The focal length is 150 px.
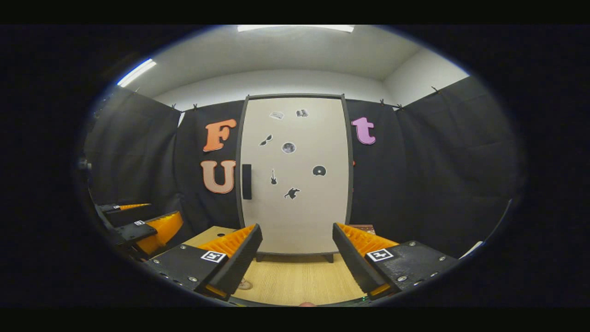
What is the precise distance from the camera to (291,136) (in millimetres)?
460

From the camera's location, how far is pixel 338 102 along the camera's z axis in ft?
1.548

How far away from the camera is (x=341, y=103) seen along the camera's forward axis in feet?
1.546

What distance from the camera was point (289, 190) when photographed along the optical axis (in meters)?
0.451

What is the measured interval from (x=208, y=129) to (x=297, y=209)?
2.991ft

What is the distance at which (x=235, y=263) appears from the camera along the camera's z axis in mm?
73

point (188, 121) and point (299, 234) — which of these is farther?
point (188, 121)

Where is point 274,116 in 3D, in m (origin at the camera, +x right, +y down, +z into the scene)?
(-0.075, -0.204, 0.468)

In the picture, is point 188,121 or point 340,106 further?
point 188,121

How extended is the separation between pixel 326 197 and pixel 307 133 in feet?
0.780

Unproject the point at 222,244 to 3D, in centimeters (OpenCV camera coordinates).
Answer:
(-5.8, 6.7, 9.2)

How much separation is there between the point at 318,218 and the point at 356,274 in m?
0.392

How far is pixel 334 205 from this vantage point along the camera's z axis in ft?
1.473

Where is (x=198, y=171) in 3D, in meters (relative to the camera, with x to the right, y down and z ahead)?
(-0.689, 0.017, 0.876)

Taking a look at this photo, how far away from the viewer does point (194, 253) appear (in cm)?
6.3

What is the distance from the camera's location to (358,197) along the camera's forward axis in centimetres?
89.2

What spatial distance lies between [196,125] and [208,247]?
112.4 centimetres

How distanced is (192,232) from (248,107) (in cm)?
107.1

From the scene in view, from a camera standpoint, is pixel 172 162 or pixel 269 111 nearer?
pixel 269 111

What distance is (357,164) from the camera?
91.5cm

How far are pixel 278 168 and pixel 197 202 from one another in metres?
0.807
